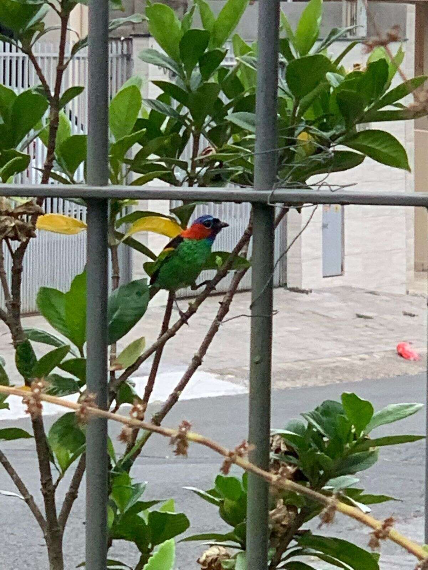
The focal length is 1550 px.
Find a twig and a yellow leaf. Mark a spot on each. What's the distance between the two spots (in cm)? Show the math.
Twig: pixel (152, 372), depth ≈ 159.3 cm
Yellow leaf: pixel (154, 226), depth ≈ 158.8 cm
Offset across the image ≈ 14.9 cm
Depth offset = 159.3 − 158.8 = 0.5 cm
Straight-line distance = √(offset across the image² + depth offset²) = √(14.9² + 0.5²) = 14.9 cm
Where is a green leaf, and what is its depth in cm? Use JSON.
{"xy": [76, 310], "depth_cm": 146.0}
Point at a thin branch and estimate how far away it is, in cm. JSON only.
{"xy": [184, 315], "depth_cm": 156.6}
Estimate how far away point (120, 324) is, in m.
1.46
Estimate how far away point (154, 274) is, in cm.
160.3
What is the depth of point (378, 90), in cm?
145.5
